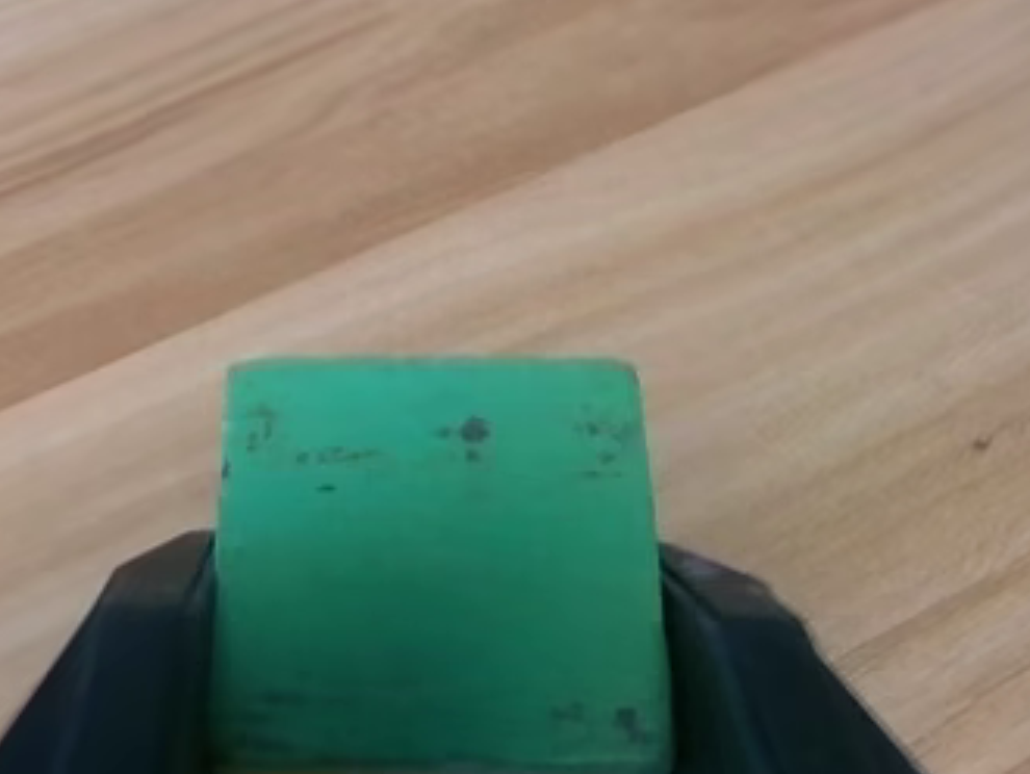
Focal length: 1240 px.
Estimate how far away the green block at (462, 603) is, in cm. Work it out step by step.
Physical size: about 3.8 cm
Endpoints: (216, 603), (660, 603)
Apparent size = 660 - 216 = 444 px
Distance from the camera = focal length * physical size / apparent size = 1240 * 3.8 / 444 = 10.6 cm
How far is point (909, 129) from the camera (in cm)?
18.2
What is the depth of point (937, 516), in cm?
15.3
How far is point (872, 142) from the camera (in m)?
0.181
